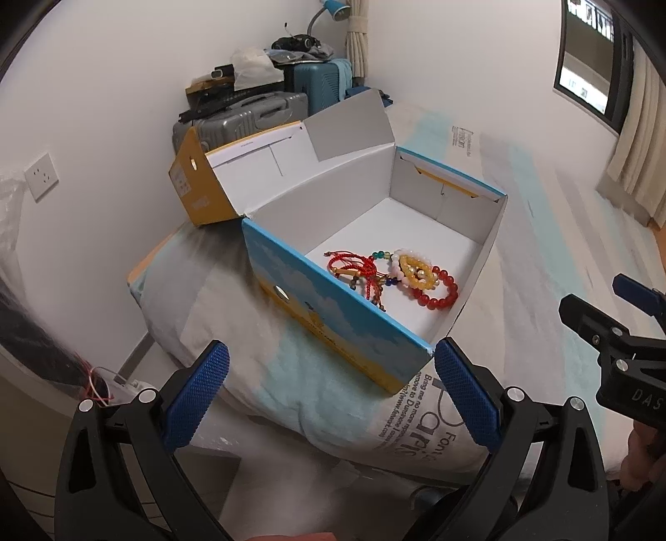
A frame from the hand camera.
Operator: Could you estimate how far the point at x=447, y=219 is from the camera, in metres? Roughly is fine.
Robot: It's roughly 0.45 metres from the lens.
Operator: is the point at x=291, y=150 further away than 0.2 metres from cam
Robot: yes
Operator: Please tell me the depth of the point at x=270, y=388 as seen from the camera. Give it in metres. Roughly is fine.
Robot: 0.29 metres.
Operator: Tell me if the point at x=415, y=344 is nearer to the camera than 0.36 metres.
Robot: yes
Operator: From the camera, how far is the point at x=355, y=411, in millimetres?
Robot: About 260 millimetres from the camera.
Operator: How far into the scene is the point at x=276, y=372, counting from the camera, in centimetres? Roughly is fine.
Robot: Estimated at 29 centimetres.
